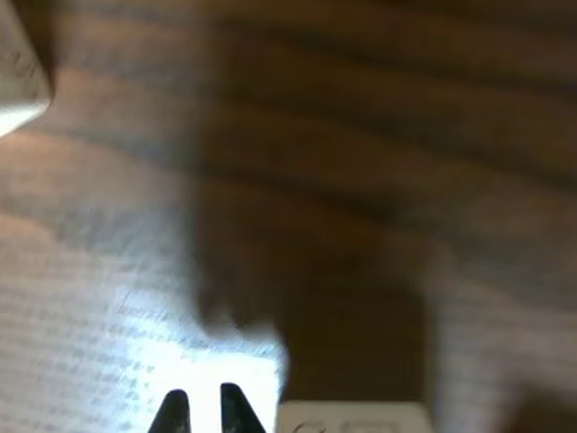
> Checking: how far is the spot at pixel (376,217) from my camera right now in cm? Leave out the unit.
10.5
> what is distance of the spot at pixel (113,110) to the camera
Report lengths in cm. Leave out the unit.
10.1
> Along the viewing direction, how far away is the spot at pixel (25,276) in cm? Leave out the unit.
10.9
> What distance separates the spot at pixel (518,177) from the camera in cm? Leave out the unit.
10.3
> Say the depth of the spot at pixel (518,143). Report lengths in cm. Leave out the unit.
10.2
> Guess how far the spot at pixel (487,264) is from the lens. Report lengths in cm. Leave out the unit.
10.7
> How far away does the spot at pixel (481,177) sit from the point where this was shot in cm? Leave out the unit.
10.3
